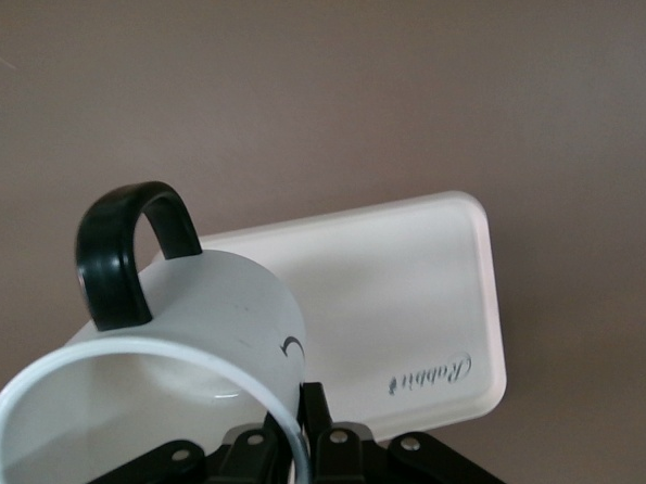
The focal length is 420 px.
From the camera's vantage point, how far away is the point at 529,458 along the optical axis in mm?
430

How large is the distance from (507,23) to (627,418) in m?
0.423

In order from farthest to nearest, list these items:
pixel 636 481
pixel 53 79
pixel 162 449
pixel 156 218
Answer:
pixel 636 481 → pixel 53 79 → pixel 156 218 → pixel 162 449

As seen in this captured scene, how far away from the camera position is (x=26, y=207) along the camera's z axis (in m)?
0.356

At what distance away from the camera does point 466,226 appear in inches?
15.59

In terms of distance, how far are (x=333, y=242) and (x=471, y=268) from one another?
0.136 meters

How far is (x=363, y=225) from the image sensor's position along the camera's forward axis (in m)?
0.386

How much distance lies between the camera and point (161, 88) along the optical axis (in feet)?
1.175

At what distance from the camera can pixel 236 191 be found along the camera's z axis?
373 mm

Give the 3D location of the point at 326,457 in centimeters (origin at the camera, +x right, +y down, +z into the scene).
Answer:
(0.1, 5.5, 10.6)

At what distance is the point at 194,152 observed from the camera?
1.202 feet

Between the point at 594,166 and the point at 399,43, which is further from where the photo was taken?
the point at 594,166

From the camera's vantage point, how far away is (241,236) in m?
0.375

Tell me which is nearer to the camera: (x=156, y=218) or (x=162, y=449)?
(x=162, y=449)

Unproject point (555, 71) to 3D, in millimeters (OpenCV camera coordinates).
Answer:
(219, -161, 392)

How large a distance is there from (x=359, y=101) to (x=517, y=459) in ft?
1.294

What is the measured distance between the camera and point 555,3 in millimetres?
385

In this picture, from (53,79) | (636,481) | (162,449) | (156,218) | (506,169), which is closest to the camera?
(162,449)

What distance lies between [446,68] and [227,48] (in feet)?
0.641

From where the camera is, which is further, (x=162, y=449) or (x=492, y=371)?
(x=492, y=371)

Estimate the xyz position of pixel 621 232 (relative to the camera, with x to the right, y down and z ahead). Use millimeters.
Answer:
(301, -9, 416)

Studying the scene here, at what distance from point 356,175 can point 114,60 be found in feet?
0.741

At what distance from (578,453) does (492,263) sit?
235 mm
